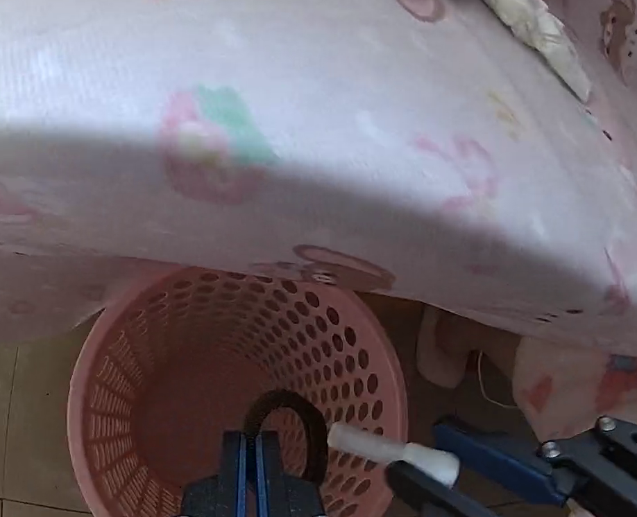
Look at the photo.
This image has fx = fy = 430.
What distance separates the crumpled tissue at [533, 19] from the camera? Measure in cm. ~15.9 centimeters
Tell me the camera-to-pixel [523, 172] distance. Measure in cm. ~11.5 centimeters
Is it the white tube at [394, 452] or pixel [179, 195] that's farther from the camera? The white tube at [394, 452]
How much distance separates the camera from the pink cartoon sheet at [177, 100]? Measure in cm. ~7.7 centimeters
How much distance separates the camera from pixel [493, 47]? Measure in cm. ~14.8 centimeters
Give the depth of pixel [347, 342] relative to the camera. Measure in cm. ~34.2 centimeters
